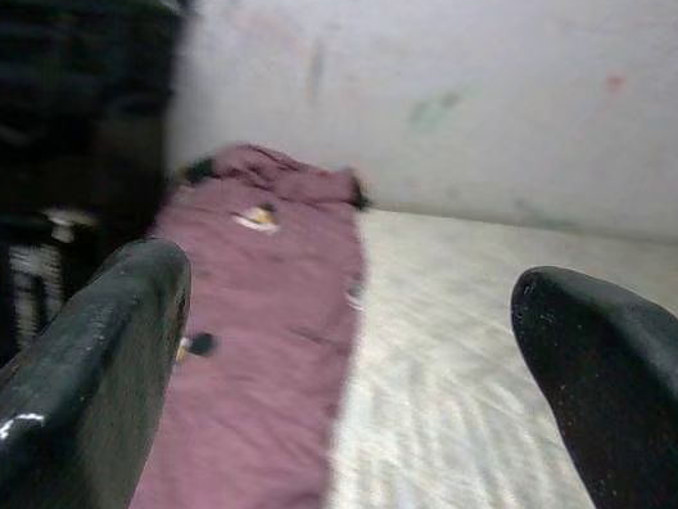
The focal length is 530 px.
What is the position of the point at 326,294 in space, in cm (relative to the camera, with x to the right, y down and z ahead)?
(-2.1, 6.7, 88.2)

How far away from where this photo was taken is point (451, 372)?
30.16 inches

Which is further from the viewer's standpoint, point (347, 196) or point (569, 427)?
point (347, 196)

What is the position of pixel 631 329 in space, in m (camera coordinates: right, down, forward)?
(0.039, 0.010, 0.072)

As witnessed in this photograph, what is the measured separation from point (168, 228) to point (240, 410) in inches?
22.01

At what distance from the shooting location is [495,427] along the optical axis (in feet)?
2.204

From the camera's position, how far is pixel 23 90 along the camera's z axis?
0.926m

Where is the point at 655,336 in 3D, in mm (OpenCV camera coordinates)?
(41, 11, 69)

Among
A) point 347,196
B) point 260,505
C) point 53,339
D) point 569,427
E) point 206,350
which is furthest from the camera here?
point 347,196

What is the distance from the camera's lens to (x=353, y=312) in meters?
0.862

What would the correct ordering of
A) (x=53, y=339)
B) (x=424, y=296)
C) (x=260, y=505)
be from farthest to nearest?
(x=424, y=296) → (x=260, y=505) → (x=53, y=339)

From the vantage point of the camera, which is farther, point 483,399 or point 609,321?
point 483,399

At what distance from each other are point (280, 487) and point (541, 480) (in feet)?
0.983

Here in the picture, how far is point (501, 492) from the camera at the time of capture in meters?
0.578

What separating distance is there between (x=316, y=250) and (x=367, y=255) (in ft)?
0.456

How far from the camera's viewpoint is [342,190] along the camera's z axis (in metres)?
1.256

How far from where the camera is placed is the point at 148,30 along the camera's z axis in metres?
0.977

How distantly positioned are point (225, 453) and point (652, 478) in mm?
545

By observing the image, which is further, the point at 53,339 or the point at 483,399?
the point at 483,399

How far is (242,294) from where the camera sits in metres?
0.854

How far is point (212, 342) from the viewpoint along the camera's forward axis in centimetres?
73.5

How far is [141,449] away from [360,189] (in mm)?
1248

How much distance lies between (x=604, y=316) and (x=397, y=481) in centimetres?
55.4
